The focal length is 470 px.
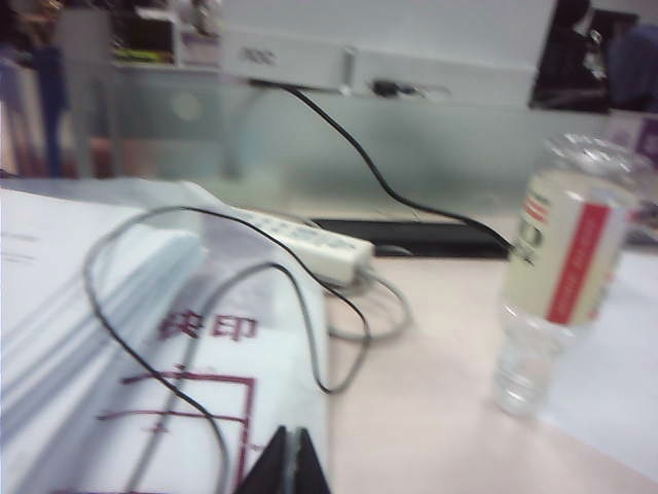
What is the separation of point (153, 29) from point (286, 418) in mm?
704

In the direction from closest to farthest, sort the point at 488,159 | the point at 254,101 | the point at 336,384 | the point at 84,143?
the point at 336,384
the point at 84,143
the point at 254,101
the point at 488,159

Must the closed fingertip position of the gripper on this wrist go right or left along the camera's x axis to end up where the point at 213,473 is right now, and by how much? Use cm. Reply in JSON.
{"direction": "left", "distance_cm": 5.9}

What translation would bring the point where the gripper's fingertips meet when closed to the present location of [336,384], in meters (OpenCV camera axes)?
(0.008, 0.068, 0.270)

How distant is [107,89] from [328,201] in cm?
31.3

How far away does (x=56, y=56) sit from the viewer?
1.431 feet

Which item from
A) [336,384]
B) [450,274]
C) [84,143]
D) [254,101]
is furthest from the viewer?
[254,101]

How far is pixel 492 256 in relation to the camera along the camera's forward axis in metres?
0.60

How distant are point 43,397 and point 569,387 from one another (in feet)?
1.24

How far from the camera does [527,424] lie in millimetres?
351

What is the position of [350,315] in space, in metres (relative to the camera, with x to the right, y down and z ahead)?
(0.012, 0.065, 0.449)

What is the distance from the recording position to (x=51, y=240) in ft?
1.15

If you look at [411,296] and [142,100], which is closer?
[411,296]

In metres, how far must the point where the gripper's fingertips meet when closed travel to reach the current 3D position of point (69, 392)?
0.21

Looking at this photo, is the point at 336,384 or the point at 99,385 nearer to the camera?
the point at 99,385

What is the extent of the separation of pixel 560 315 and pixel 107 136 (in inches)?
20.52

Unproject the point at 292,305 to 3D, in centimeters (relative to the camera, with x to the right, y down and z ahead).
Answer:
(-3.9, 4.8, 39.6)

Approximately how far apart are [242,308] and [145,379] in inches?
3.93

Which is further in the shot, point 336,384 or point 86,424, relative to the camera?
point 336,384

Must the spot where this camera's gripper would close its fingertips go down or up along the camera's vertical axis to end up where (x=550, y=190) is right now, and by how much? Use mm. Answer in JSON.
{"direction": "up", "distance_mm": 72}

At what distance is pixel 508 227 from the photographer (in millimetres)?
700

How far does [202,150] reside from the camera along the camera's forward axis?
61.9cm

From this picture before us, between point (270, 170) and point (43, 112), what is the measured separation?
27.2 cm

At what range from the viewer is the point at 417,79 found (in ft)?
2.53

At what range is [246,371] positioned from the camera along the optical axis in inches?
12.80

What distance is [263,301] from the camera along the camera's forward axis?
15.63 inches

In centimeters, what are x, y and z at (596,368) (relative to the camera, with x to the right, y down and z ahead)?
(23.0, 10.7, 41.7)
